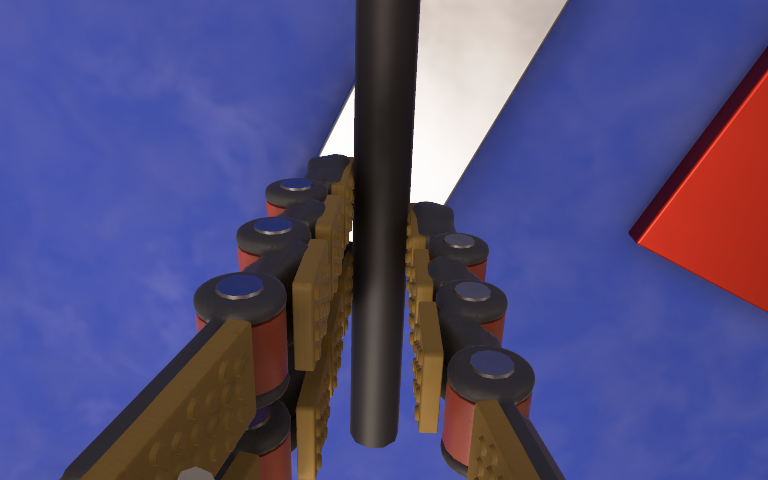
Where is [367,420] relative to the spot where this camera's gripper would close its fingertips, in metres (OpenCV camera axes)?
(-0.004, 0.052, 0.030)

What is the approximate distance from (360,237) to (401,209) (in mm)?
14

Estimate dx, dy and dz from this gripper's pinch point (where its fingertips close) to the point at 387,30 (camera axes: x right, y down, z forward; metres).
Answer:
(0.002, -0.055, -0.018)

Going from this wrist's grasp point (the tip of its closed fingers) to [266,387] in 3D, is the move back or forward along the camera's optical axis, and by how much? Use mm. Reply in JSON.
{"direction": "back", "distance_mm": 65}

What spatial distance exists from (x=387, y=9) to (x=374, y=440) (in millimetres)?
130

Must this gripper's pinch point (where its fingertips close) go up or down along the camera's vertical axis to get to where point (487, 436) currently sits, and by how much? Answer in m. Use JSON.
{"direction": "down", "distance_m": 0.025}

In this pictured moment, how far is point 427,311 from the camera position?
0.125 metres

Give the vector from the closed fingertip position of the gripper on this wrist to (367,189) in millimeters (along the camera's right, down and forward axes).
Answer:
(-3, -18, 0)

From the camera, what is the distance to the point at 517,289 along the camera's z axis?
0.394 m

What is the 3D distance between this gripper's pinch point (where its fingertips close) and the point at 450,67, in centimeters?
17.6

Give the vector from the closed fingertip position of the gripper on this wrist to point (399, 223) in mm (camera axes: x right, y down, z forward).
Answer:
(6, -9, 5)

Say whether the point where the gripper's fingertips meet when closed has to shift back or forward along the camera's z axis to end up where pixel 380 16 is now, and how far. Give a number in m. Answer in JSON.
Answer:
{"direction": "back", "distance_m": 0.019}

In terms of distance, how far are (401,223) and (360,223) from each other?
1.1cm

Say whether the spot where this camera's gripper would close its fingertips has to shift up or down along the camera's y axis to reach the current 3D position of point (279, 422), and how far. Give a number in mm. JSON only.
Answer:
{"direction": "down", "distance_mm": 28}

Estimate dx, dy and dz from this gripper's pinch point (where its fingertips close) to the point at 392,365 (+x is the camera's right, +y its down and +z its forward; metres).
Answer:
(0.004, 0.034, 0.023)

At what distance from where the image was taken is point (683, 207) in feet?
1.159

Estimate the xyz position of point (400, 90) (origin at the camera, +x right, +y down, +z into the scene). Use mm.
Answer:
(4, -37, 158)

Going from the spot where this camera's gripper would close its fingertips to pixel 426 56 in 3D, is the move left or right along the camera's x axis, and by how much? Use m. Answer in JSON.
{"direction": "right", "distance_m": 0.023}

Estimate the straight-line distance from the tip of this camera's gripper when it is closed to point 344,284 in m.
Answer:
0.012

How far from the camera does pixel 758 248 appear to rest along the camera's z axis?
1.191ft
